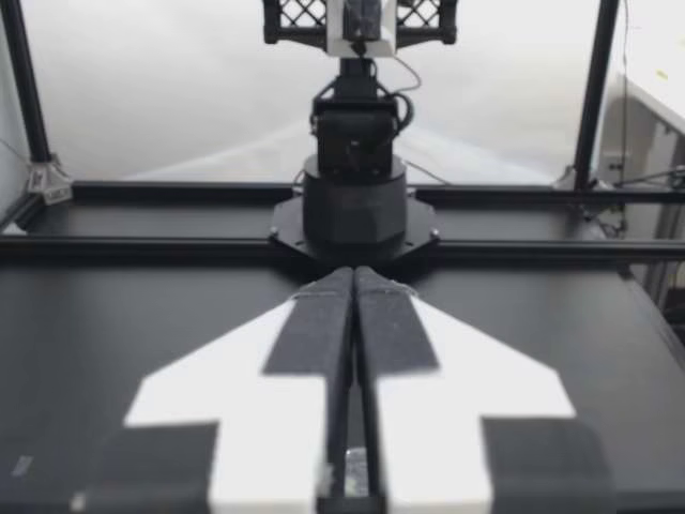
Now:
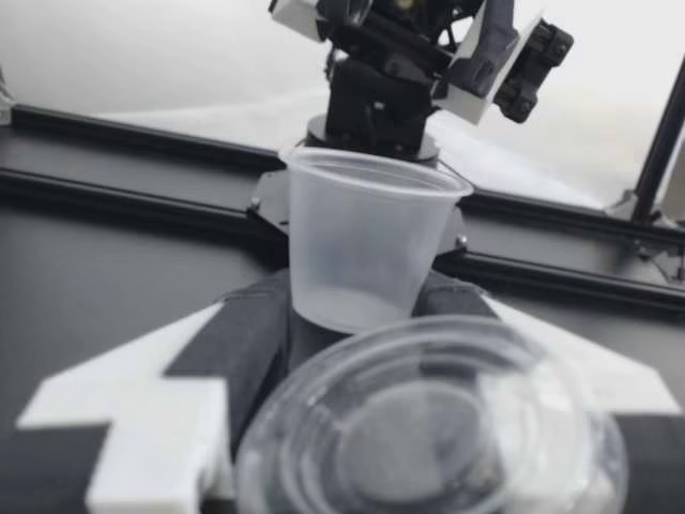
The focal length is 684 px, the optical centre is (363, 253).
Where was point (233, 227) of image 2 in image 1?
[260, 252]
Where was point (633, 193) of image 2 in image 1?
[572, 168]
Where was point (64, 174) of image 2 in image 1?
[125, 232]
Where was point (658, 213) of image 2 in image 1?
[595, 180]
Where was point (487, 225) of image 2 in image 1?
[458, 214]
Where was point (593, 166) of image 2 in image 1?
[543, 147]
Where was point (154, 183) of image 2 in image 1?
[194, 227]
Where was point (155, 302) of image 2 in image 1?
[218, 318]
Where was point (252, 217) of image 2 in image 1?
[273, 243]
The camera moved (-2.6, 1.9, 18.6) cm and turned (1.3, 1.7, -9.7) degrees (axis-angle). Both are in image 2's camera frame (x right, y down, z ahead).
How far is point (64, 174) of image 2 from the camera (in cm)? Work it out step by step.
In image 1: (125, 232)
Lens distortion: small
Without the rotation = (125, 232) rotated by (-1.3, -1.7, 9.7) degrees = (108, 205)
Shift in x = 108 - 64 = 44 px
Pixels from centre = 108 - 363 = -255 px
Depth = (focal length * move right - pixels from centre * move ahead) / shift = (684 * (-2.6) - (-255) * 18.6) / 44 = (-1778.4 - (-4743)) / 44 = 2964.6 / 44 = 67.4 cm
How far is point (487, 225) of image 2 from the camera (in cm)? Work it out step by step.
In image 1: (458, 214)
Lens distortion: small
Without the rotation = (458, 214) rotated by (-1.3, -1.7, 9.7) degrees = (441, 244)
Shift in x = 441 - 487 = -46 px
Pixels from centre = 441 - 363 = 78 px
Depth = (focal length * move right - pixels from centre * move ahead) / shift = (684 * (-2.6) - 78 * 18.6) / (-46) = (-1778.4 - 1450.8) / (-46) = -3229.2 / (-46) = 70.2 cm
